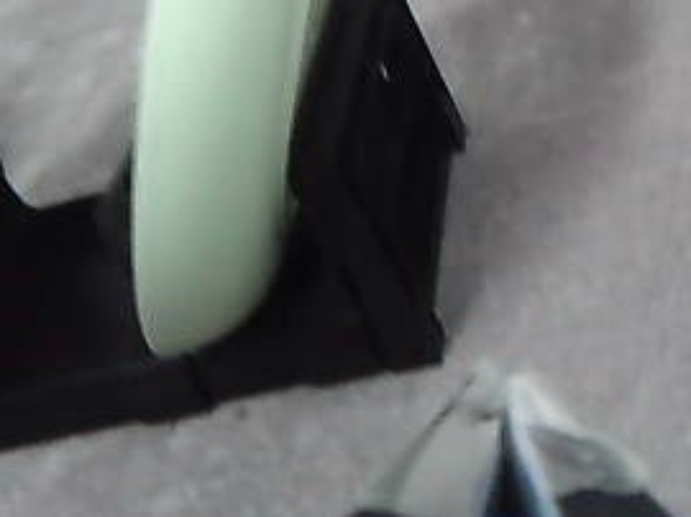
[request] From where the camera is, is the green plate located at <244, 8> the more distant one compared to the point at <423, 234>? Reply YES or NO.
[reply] NO.
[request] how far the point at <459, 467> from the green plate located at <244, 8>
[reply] 6.9 inches.
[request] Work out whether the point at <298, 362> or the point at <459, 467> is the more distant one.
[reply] The point at <298, 362>.
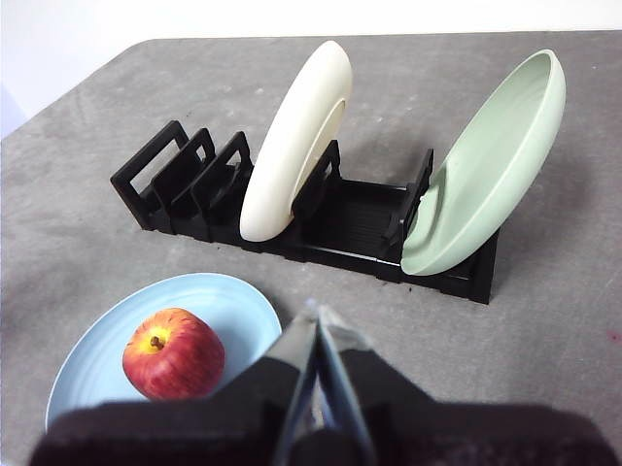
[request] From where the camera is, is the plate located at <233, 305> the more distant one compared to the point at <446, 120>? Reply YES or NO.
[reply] NO.
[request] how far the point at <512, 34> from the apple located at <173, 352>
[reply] 26.7 inches.
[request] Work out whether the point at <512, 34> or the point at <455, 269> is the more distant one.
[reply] The point at <512, 34>.
